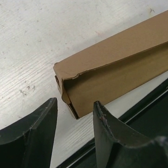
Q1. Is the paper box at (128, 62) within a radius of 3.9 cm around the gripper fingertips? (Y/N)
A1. N

